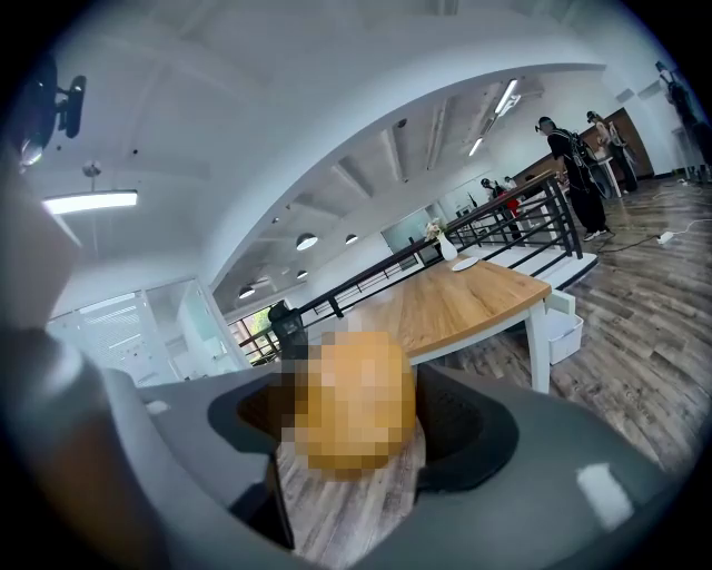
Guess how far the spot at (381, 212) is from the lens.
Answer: about 6564 millimeters
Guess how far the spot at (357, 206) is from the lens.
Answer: about 6741 millimeters
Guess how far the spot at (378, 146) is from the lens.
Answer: about 3725 millimeters
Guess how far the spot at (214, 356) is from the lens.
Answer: about 2610 millimeters
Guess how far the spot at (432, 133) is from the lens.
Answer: about 3456 millimeters
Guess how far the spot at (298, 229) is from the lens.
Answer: about 5784 millimeters
